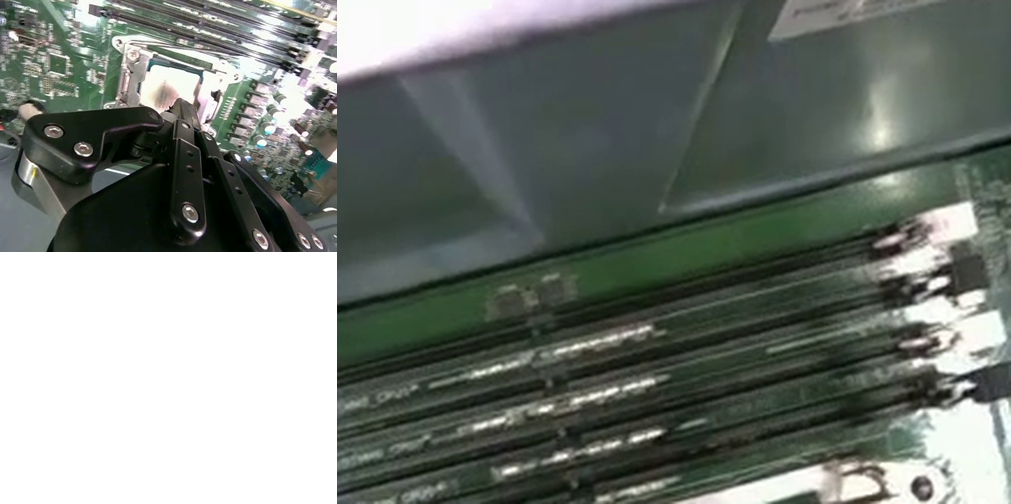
- Please give distance of the point at (678, 91) from the case wall at pixel (597, 135).
- about 0.014 m
- Give the depth of the case wall at pixel (597, 135) relative to the camera.
- about 0.104 m
- How far apart, point to point, are the point at (977, 375) and the point at (735, 373)?
- about 0.046 m
- Based on this photo, what's the distance between the point at (648, 419) and the point at (801, 132)?
- about 0.072 m
- Tell me the distance from the viewpoint to the point at (801, 132).
- about 0.133 m
- The point at (829, 419) or the point at (750, 72): which one is nearer the camera?
- the point at (750, 72)
- Distance from camera: which is greater, the point at (678, 91) or the point at (977, 375)?
- the point at (977, 375)
- Could you estimate how far the point at (735, 373) is from the camera?
- about 0.182 m
